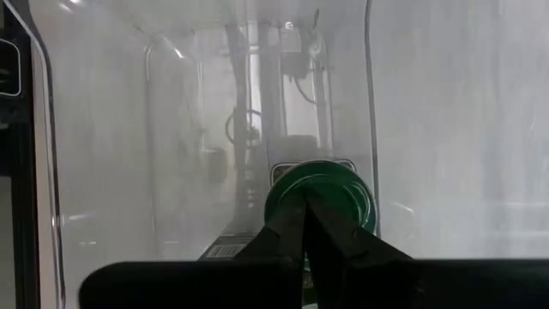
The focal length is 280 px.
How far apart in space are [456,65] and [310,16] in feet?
0.377

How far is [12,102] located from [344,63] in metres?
0.264

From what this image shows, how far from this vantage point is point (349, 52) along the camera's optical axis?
0.688 feet

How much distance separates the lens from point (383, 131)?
0.211m

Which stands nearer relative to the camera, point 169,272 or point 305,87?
point 169,272

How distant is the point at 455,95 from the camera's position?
207 millimetres

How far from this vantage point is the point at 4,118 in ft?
0.726

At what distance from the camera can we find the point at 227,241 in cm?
20.7

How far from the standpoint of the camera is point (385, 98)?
0.210 meters

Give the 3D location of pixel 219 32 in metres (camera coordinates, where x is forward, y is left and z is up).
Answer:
(0.213, 0.046, 0.095)

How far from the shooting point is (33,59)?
0.221 meters

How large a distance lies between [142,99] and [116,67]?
34 mm

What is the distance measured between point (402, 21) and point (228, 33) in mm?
131

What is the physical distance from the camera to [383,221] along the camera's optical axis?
0.699 ft

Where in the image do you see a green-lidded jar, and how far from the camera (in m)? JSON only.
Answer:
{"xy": [319, 199], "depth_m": 0.096}

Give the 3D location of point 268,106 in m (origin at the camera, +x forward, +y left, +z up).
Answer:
(0.213, 0.008, 0.038)

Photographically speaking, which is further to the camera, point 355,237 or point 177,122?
point 177,122

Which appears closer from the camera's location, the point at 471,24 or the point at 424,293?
the point at 424,293
